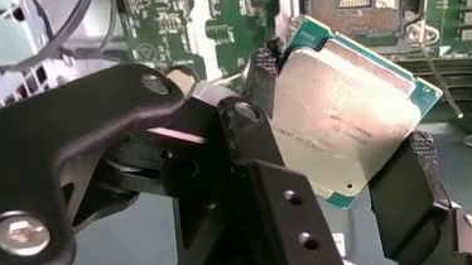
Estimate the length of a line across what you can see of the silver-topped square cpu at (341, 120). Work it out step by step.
True size ≈ 4.2 cm
Opposite edges: (275, 82), (394, 151)
Size in the image = √((394 - 275)² + (151 - 82)²) = 138 px
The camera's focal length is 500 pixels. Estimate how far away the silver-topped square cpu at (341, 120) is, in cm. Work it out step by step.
Distance = focal length × true size / size in the image = 500 × 4.2 / 138 = 15.2 cm
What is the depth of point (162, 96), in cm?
10.3
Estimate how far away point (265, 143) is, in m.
0.107
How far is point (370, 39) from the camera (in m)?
0.308
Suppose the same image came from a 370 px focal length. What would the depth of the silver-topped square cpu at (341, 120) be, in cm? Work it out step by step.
Distance = focal length × true size / size in the image = 370 × 4.2 / 138 = 11.3 cm
